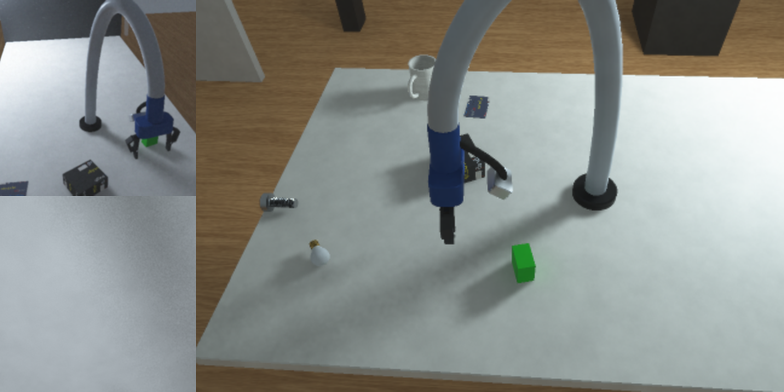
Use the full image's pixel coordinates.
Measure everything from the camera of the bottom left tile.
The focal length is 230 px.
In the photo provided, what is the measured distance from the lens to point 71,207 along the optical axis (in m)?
0.144

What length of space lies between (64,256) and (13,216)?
0.042 meters

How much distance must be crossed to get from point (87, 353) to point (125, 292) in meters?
0.076

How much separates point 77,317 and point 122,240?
0.075 m

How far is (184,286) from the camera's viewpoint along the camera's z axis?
0.187 metres

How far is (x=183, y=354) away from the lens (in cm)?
23.6

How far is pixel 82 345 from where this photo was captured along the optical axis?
0.712ft

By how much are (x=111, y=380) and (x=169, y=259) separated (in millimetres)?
147

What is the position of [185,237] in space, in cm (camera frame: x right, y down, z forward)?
(5.9, -3.8, 16.3)

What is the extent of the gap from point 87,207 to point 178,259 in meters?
0.076

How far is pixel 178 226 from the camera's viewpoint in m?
0.158

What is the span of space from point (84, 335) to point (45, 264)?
0.255ft

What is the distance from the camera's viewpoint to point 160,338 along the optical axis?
220 millimetres

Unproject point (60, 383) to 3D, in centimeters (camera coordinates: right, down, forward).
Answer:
(-4.1, 9.7, 24.9)

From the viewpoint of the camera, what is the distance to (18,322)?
193mm

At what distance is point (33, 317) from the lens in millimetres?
192

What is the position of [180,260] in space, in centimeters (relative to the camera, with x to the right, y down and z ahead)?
(5.9, -2.4, 17.4)

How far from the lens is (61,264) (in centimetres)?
16.6
